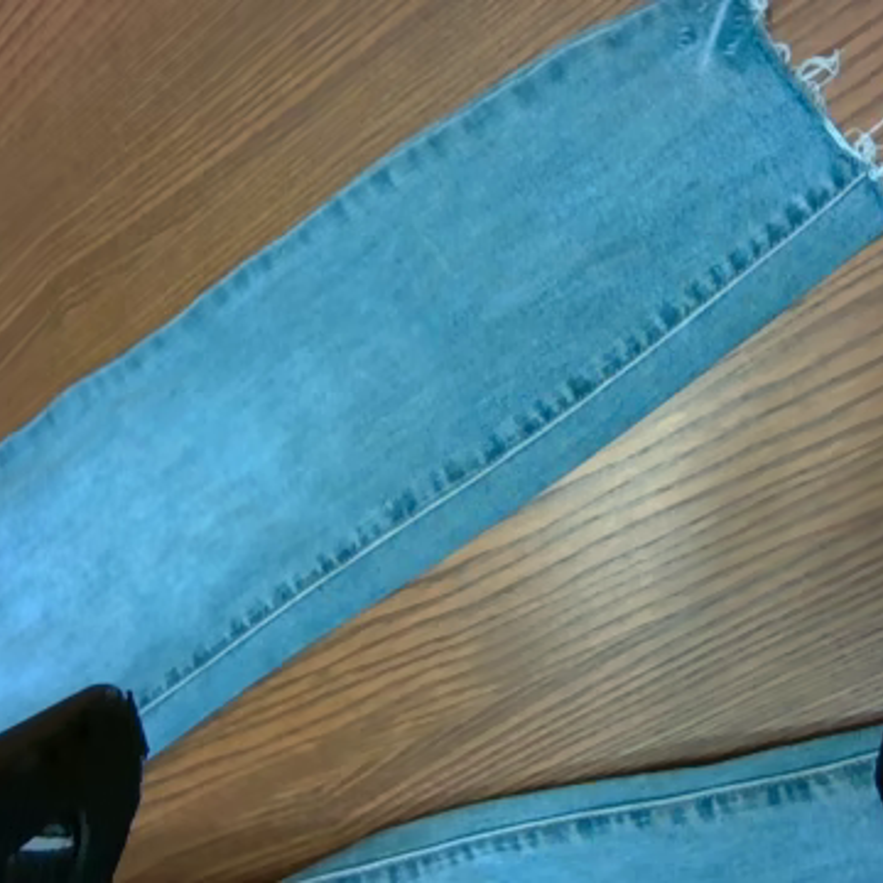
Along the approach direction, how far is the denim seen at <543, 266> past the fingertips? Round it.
26 centimeters
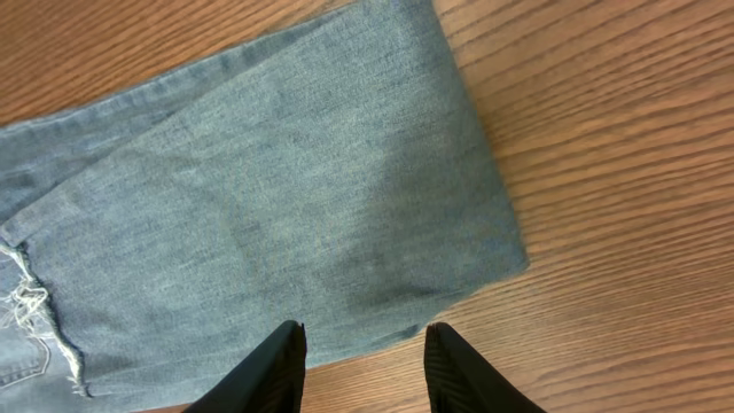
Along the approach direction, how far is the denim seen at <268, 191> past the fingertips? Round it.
16 centimeters
